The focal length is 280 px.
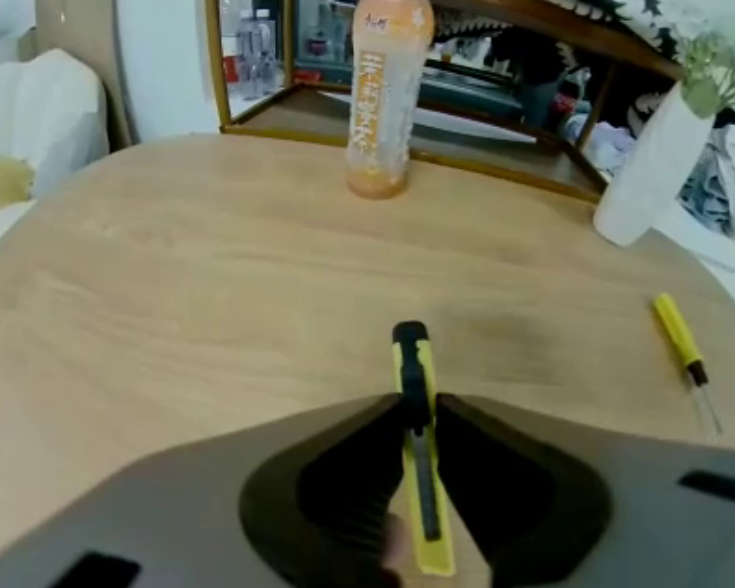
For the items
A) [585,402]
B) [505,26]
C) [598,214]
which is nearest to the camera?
[585,402]

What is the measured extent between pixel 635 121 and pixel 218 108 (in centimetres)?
74.4

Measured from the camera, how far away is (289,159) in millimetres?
322

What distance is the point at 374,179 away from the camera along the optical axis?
0.26 metres

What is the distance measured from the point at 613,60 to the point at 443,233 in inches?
21.88

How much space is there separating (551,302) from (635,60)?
338mm

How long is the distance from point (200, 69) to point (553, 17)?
81.7 cm

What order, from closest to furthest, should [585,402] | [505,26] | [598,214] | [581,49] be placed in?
[585,402] < [598,214] < [581,49] < [505,26]

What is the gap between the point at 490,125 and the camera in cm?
52.5

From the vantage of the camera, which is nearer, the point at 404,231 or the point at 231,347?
the point at 231,347

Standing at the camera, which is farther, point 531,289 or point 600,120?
point 600,120

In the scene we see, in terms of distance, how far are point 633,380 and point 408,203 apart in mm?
262

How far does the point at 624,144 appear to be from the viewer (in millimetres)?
541

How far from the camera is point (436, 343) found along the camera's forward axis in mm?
181

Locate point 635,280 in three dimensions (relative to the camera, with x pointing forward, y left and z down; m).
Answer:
(0.225, -0.293, -0.008)

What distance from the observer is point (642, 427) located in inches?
5.31

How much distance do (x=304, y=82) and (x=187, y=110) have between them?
41.1 cm

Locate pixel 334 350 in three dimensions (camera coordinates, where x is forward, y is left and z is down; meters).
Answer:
(0.176, 0.021, 0.035)

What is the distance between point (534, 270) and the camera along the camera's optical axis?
227mm

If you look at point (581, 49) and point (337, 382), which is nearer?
point (337, 382)

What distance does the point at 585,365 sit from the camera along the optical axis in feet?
0.55

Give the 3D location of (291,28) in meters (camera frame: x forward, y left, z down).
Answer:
(0.427, 0.180, -0.521)

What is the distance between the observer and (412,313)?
0.20 meters
